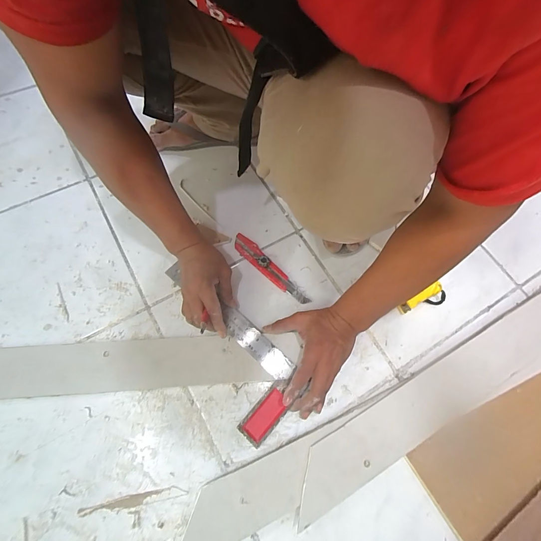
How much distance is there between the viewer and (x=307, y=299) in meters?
0.518

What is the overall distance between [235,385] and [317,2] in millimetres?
446

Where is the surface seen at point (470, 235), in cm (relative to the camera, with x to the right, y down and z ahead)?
(21.5, -3.8, 32.4)

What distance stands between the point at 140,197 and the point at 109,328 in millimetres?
229

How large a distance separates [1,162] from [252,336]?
1.912 feet

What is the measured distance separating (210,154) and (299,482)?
0.589 metres

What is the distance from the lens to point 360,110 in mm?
200

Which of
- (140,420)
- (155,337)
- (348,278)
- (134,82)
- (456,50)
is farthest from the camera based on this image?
(348,278)

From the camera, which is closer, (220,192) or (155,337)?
(155,337)

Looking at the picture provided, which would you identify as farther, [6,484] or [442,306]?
[442,306]

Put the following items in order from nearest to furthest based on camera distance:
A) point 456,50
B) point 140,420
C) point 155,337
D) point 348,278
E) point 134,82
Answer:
point 456,50 < point 134,82 < point 140,420 < point 155,337 < point 348,278

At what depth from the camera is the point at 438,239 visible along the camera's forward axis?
0.339 meters

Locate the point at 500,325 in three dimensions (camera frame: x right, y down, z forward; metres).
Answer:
(0.372, 0.089, 0.488)

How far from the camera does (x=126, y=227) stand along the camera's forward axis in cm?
54.6

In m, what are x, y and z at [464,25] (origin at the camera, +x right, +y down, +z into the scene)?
(0.113, -0.142, 0.175)

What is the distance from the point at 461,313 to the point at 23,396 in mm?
707

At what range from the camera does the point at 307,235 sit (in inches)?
22.29

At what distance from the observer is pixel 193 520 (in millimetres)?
377

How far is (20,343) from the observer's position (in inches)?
18.31

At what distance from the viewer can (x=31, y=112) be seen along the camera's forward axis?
2.067 ft

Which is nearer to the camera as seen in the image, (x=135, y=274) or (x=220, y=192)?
(x=135, y=274)

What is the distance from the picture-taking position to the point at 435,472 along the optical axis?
1.386 ft

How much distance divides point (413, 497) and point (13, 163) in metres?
0.878
